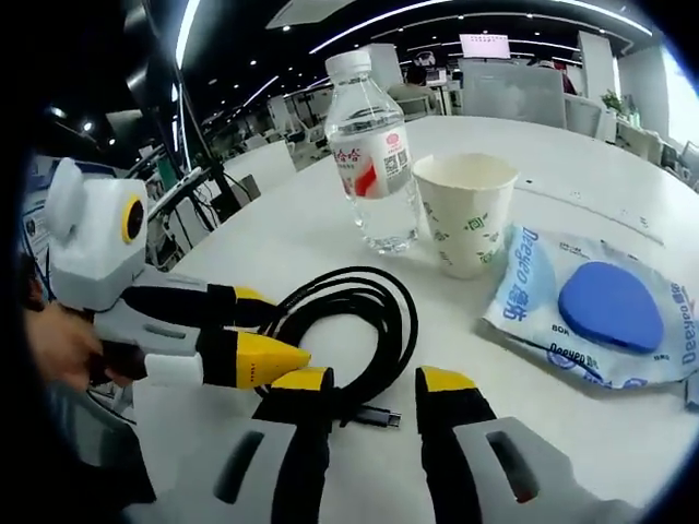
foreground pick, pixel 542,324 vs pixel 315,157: pixel 542,324
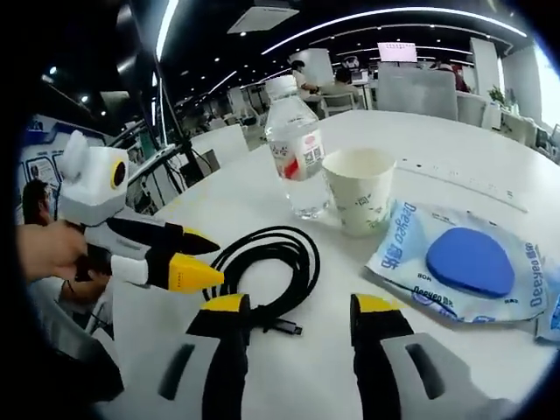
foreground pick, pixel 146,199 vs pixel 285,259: pixel 285,259
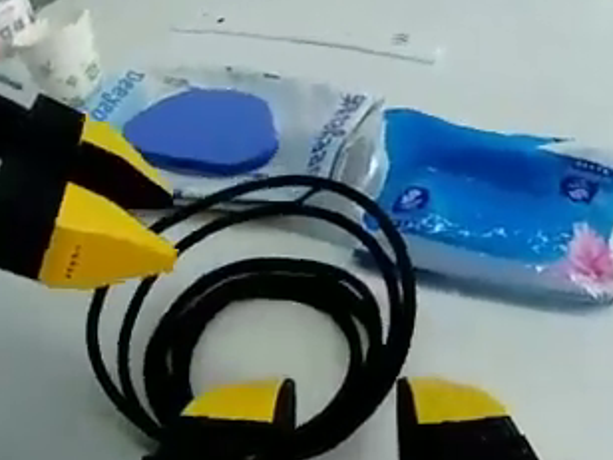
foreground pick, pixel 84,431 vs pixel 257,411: pixel 257,411
